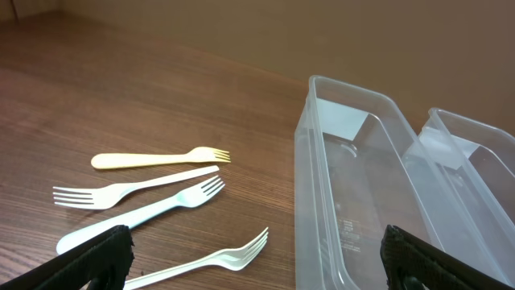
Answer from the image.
What's the straight-line gap from fingertip to the white fork at x=191, y=196?
Answer: 205 millimetres.
